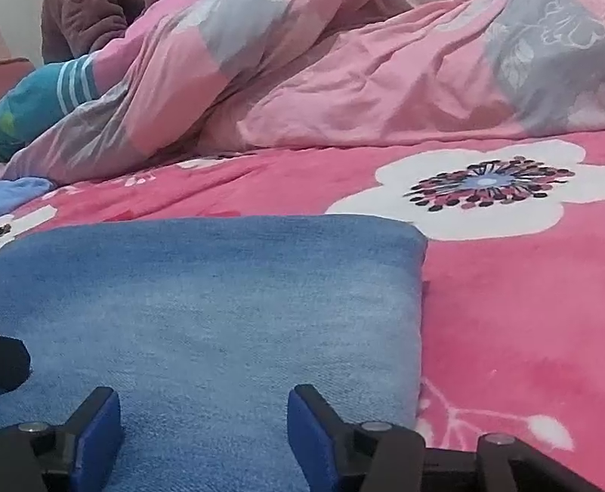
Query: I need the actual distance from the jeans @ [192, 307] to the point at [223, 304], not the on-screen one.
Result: ~0.4 inches
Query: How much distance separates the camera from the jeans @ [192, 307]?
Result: The jeans @ [192, 307] sits about 7.7 inches away.
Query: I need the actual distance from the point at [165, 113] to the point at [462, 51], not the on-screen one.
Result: They're about 16.5 inches apart.
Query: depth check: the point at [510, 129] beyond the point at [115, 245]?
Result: yes
